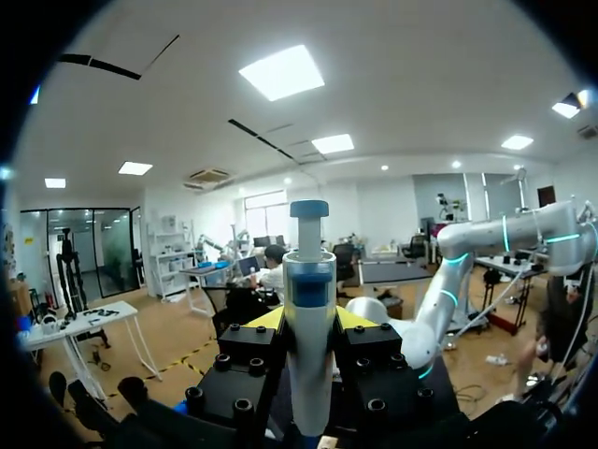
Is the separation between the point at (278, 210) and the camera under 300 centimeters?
no
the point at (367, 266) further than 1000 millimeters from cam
yes
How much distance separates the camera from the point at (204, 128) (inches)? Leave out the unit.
78.5
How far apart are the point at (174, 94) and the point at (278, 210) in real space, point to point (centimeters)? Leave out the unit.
477.6
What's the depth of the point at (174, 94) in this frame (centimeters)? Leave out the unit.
121.3
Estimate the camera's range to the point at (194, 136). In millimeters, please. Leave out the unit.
2101
